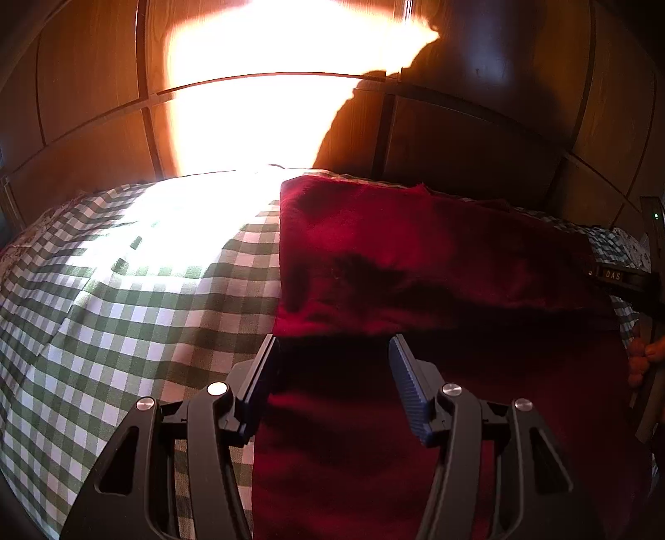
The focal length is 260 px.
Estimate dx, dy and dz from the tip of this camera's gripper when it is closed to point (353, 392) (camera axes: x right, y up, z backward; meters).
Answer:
(0.015, -0.039, -0.021)

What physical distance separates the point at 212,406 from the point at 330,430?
0.302 feet

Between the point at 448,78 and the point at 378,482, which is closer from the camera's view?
the point at 378,482

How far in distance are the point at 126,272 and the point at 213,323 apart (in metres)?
0.13

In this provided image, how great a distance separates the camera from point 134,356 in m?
0.15

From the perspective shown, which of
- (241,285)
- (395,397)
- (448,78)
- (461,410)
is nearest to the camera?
(461,410)

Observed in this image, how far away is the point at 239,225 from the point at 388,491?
0.27 m

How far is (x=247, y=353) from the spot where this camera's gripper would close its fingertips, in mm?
67

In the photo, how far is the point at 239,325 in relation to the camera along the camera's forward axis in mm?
176

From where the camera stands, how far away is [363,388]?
153mm

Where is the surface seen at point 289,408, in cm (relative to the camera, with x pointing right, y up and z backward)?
(-2.5, -8.0, -14.0)

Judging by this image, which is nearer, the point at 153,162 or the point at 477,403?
the point at 477,403

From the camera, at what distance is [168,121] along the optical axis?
1.101 ft

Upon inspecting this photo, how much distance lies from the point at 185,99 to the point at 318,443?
0.52 meters

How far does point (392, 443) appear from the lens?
0.419ft

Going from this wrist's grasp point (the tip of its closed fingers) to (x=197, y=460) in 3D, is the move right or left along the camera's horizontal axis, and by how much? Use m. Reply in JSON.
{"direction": "left", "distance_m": 0.033}

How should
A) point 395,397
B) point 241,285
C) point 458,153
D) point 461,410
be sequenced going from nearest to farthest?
1. point 461,410
2. point 395,397
3. point 241,285
4. point 458,153

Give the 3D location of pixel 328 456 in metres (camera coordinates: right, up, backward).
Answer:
(-0.001, -0.103, -0.121)

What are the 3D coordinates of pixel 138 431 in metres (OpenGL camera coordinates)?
(-0.059, -0.047, -0.050)

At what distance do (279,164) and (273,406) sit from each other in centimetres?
41.0

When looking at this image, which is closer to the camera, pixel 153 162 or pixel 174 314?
pixel 174 314

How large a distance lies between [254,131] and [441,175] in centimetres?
35.7

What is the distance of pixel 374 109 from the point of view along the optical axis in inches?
13.93

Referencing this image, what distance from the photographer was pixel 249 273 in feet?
0.69

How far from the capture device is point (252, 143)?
39.3 centimetres

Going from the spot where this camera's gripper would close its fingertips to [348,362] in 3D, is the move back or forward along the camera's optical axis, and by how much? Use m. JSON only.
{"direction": "forward", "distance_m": 0.035}

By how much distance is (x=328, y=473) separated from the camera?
0.11m
